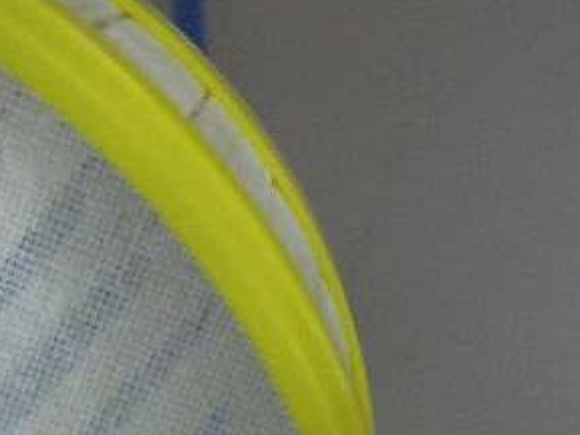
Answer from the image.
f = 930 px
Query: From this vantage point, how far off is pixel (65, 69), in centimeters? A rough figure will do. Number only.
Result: 10
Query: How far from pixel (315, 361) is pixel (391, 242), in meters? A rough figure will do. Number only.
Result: 0.21
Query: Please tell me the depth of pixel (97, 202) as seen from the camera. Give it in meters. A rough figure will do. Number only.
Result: 0.14
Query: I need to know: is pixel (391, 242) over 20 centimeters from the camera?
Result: Yes.
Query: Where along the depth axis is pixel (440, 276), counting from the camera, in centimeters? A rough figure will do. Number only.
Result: 32
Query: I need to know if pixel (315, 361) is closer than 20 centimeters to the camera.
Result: Yes.
